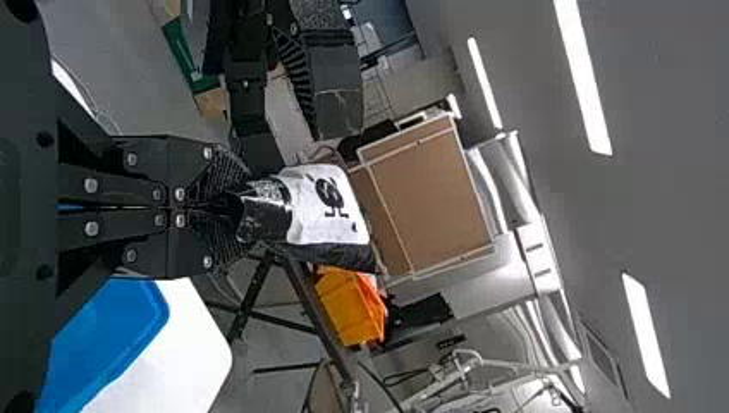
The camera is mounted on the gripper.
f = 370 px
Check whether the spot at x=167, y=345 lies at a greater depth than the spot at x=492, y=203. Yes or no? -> no
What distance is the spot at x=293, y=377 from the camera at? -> 2.55 m
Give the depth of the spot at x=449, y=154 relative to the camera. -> 3.42 m
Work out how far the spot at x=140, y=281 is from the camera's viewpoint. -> 0.48 m
